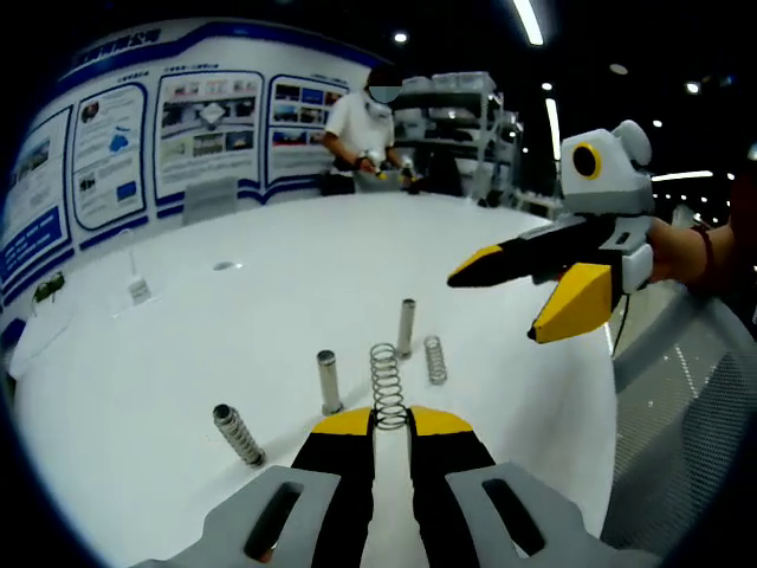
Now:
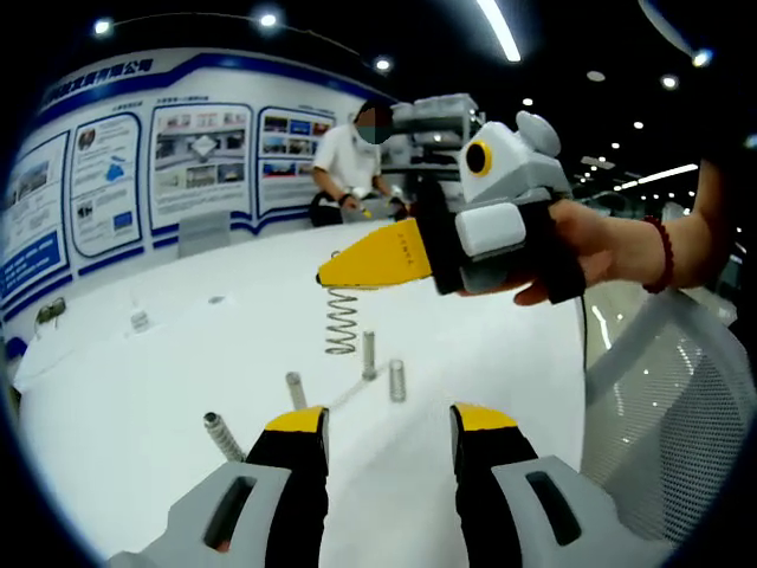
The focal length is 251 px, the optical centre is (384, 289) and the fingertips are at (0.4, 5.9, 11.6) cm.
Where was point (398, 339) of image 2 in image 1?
[432, 311]
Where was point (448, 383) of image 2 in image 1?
[487, 366]
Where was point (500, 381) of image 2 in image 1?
[538, 366]
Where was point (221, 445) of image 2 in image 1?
[235, 443]
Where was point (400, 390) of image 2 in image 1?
[439, 371]
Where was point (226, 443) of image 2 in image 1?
[241, 440]
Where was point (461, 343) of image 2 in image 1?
[496, 323]
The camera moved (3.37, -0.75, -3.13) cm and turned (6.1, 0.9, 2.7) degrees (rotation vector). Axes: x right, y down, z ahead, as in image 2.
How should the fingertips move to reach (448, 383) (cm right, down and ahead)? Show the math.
Same point in image 1: (487, 366)
Lens distortion: too large to triangulate
Depth by eye ≈ 24.9 cm
Right of the camera ≈ 6.9 cm
Down from the camera ≈ 10.0 cm
From the fingertips = (right, down, depth) - fingertips = (6.9, 10.0, 24.9) - (0.4, 5.9, 11.6) = (6.5, 4.1, 13.3) cm
Is that point where the fingertips would close? no
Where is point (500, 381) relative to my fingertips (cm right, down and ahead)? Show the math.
Same point in image 1: (538, 366)
Lens distortion: too large to triangulate
Depth by eye ≈ 24.6 cm
Right of the camera ≈ 13.0 cm
Down from the camera ≈ 10.2 cm
From the fingertips = (right, down, depth) - fingertips = (13.0, 10.2, 24.6) - (0.4, 5.9, 11.6) = (12.6, 4.3, 13.0) cm
Is that point where the fingertips would close? no
